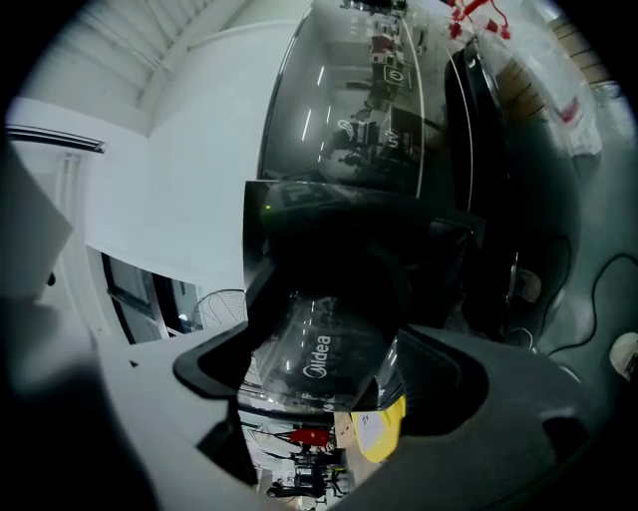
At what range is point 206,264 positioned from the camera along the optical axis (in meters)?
0.615

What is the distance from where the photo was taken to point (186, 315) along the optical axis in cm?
64.5

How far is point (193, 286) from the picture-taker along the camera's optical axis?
0.629m

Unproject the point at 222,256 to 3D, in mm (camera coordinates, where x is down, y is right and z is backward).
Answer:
(20, -438, -608)

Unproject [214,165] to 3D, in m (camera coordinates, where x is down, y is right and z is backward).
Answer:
(-0.417, -0.502, -0.570)

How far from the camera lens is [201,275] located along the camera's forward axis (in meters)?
0.620

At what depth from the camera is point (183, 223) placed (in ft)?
1.972

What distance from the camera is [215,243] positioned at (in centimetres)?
60.5

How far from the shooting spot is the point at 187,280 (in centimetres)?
62.8

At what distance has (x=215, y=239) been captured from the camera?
23.75 inches

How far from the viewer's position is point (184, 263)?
62.1 centimetres

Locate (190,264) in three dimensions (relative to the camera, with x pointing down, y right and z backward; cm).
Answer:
(6.3, -65.2, -61.9)
